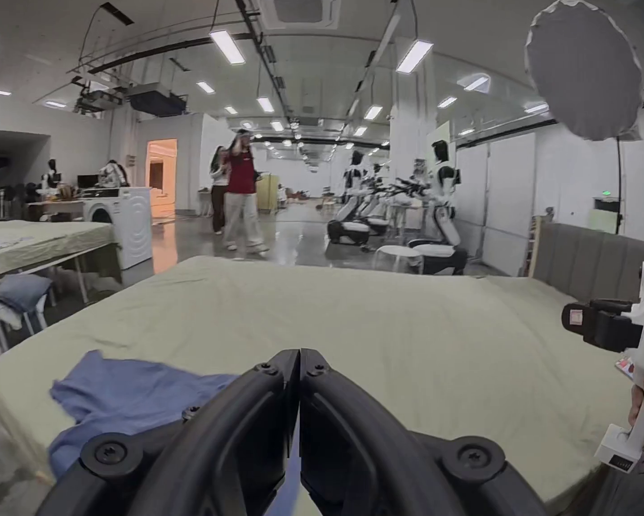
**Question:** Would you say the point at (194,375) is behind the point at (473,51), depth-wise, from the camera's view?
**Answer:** No.

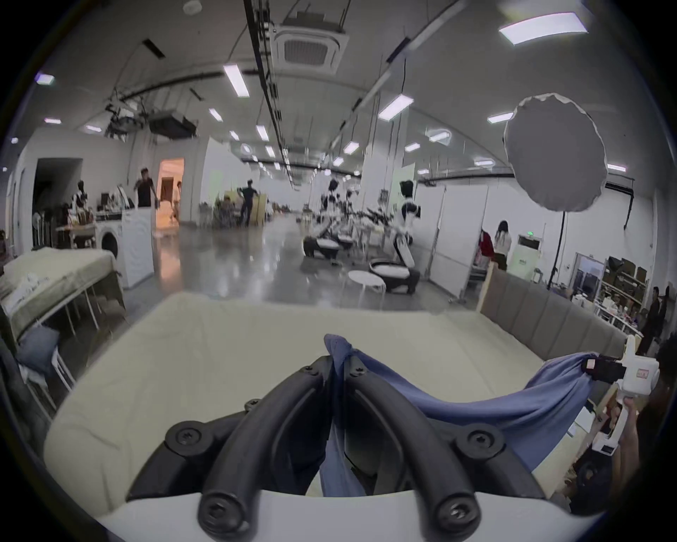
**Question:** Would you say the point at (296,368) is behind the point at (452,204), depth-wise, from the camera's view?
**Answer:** No.

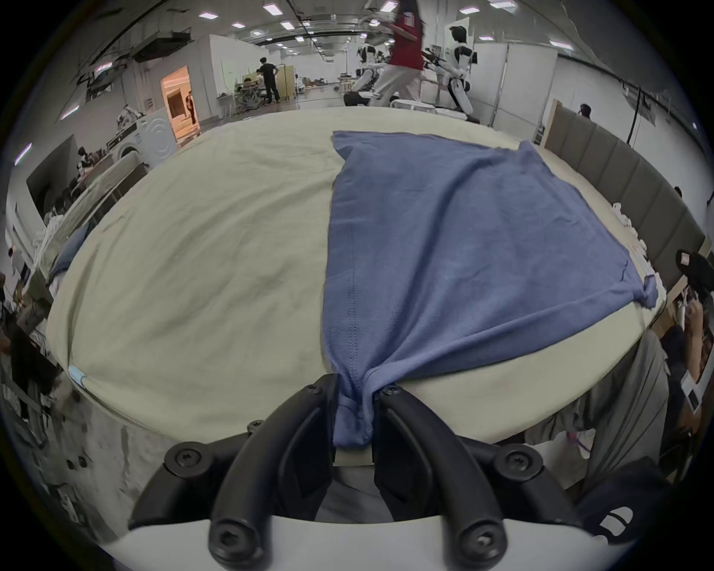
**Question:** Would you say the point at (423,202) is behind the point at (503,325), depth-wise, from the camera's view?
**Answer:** Yes.

